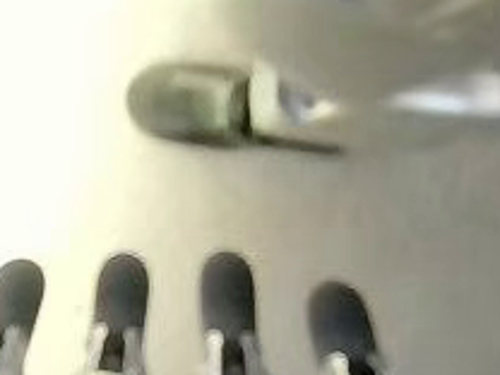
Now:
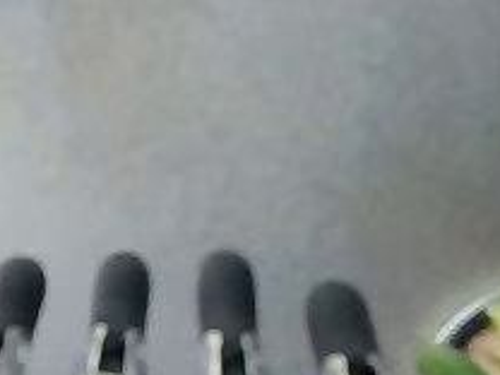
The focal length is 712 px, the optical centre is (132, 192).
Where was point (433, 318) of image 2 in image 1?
out of view
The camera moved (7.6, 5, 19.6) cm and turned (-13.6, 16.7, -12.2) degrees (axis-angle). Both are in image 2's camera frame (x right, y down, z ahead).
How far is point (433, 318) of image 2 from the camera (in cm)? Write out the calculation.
Match in image 1: out of view, so can't triangulate
Depth by eye ≈ 62.2 cm
